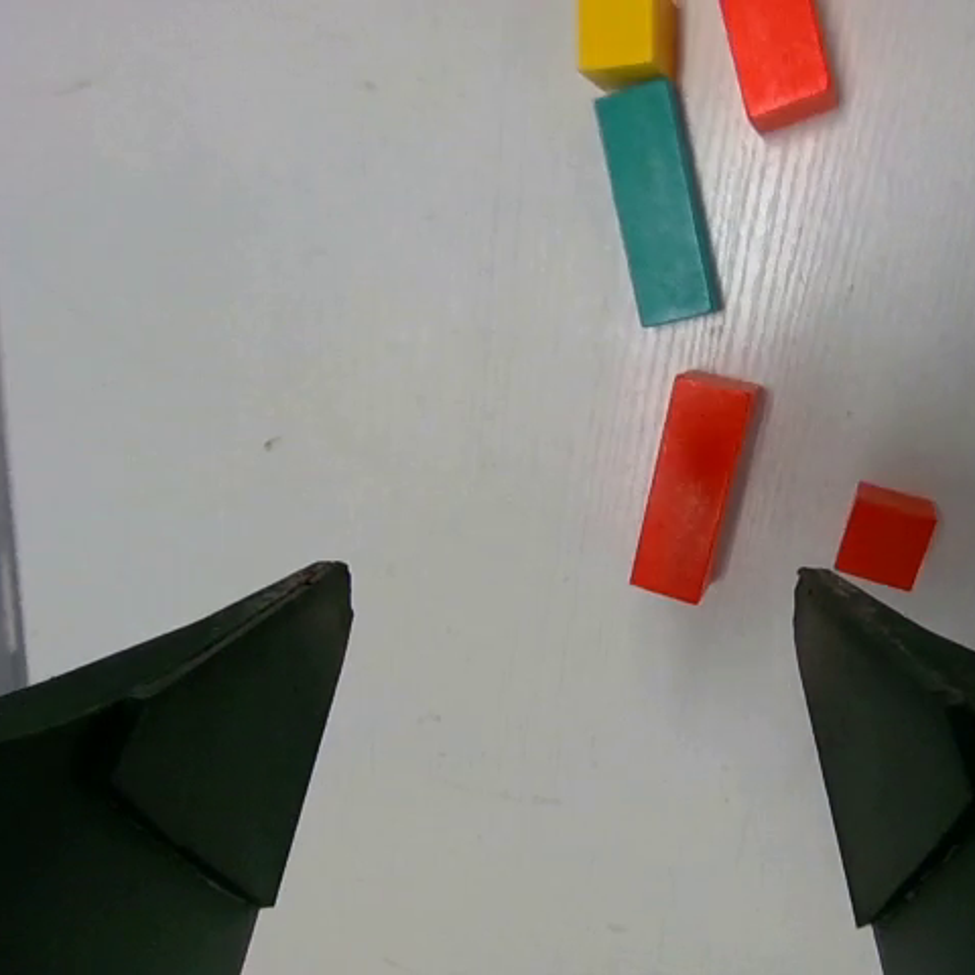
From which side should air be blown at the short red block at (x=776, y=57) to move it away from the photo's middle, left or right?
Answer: Left.
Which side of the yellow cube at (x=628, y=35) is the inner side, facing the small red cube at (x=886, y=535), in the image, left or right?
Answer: Right.
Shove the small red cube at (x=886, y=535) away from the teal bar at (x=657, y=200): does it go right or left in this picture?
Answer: Right.
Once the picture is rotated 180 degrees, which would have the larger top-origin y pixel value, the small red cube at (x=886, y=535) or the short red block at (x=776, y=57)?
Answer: The short red block.
